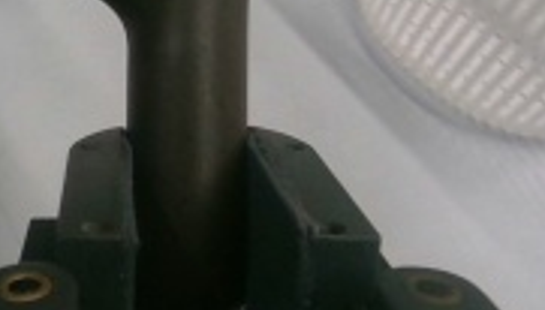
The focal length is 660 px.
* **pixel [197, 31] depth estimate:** 3.3 in
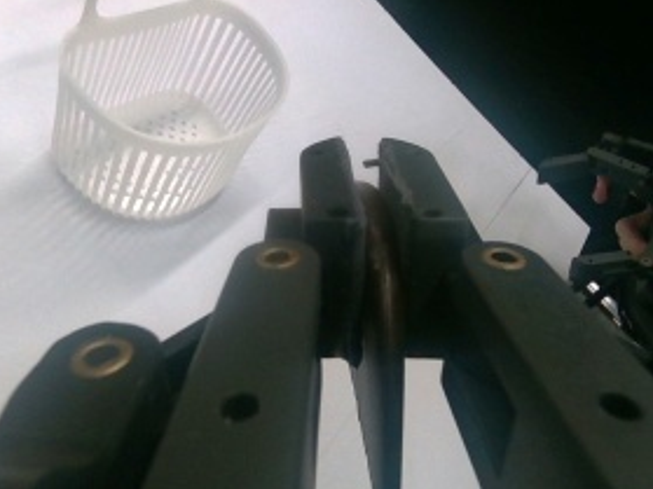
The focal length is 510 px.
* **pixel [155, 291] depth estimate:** 12.2 in
